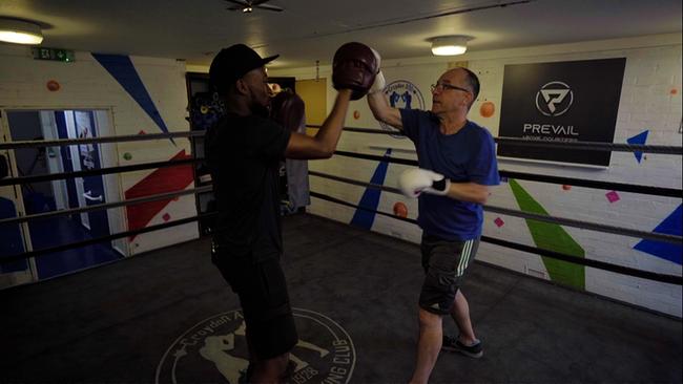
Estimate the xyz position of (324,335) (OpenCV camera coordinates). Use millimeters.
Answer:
(-103, 853, 2289)

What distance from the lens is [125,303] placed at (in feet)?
8.86

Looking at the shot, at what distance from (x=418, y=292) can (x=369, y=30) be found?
189 centimetres

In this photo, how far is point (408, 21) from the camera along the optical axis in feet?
7.61

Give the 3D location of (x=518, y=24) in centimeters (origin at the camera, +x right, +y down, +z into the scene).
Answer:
(104, -99, 227)

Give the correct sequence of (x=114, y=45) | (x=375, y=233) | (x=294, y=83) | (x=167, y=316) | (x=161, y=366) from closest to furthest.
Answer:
(x=161, y=366), (x=167, y=316), (x=114, y=45), (x=375, y=233), (x=294, y=83)

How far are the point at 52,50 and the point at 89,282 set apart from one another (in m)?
2.14

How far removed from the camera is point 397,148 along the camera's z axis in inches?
176

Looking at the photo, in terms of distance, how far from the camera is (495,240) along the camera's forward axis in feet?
9.59

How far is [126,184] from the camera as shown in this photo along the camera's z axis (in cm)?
420

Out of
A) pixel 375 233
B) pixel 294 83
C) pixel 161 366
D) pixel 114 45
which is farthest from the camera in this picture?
pixel 294 83

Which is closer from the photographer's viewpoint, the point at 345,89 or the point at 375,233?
the point at 345,89

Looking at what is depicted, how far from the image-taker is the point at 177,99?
14.4 feet

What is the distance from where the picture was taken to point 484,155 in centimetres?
166

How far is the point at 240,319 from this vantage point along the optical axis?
2.44m

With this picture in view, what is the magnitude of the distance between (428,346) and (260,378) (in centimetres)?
76

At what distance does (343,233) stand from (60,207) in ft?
17.0

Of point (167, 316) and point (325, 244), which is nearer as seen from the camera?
point (167, 316)

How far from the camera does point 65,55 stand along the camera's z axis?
3566mm

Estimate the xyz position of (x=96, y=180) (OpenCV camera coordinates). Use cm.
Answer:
(-332, -15, 521)

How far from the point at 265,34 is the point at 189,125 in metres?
2.24

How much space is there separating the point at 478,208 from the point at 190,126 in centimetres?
379

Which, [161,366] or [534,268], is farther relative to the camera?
[534,268]
